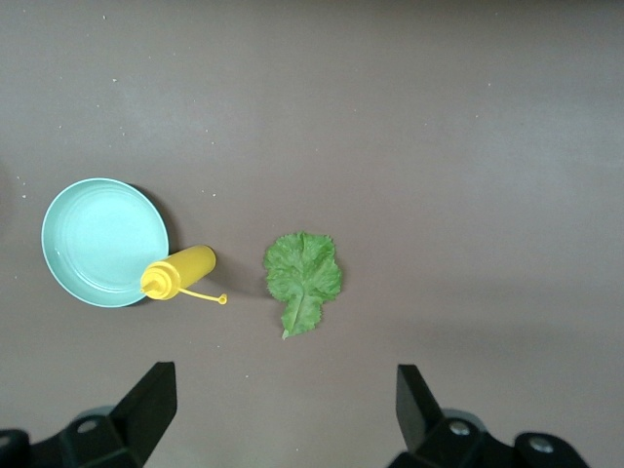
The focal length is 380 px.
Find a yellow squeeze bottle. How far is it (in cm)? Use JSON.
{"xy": [168, 277], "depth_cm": 44.1}
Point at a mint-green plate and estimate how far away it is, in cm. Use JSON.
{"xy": [102, 233], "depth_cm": 58.5}
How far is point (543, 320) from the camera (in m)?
0.57
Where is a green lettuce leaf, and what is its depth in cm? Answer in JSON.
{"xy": [304, 275], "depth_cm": 56.9}
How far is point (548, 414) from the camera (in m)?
0.59
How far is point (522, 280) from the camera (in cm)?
56.3
